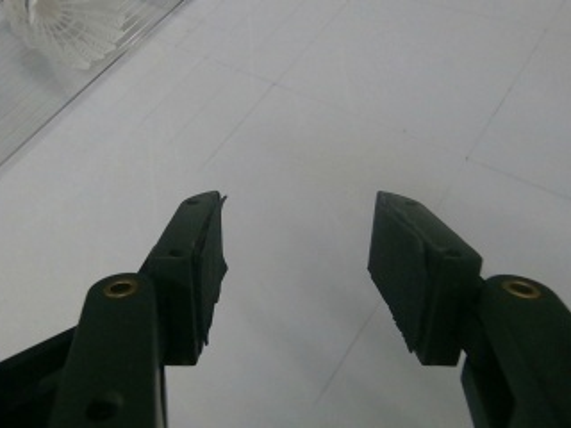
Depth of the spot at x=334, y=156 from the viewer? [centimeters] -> About 21.0 cm
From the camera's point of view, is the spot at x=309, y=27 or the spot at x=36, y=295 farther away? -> The spot at x=309, y=27
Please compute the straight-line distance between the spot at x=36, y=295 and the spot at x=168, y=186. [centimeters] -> About 9.0 cm
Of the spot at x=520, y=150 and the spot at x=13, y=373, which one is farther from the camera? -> The spot at x=520, y=150
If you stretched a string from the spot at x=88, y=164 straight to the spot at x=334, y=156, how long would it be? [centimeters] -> About 15.2 cm
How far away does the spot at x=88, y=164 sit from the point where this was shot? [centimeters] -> About 23.7 cm
